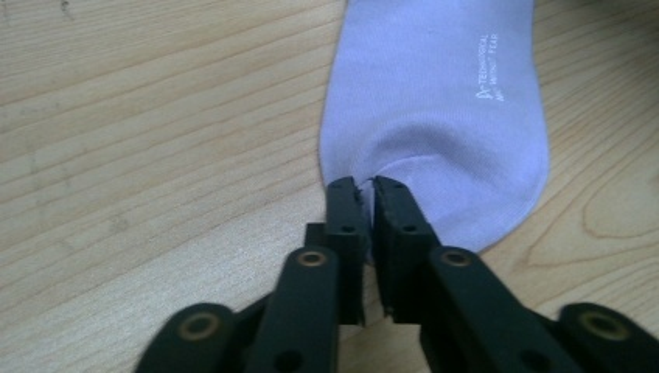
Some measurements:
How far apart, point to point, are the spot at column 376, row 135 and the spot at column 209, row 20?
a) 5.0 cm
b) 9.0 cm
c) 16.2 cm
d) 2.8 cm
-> b)
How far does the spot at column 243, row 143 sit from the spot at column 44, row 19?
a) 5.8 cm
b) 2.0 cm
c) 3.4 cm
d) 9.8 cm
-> d)
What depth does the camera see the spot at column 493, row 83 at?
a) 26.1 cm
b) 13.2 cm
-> b)
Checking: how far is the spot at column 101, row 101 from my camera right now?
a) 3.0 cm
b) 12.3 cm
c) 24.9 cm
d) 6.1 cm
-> b)
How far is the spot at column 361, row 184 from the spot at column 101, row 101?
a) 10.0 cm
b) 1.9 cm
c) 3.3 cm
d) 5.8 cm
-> a)
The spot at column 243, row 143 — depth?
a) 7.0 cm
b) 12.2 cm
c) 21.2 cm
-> b)
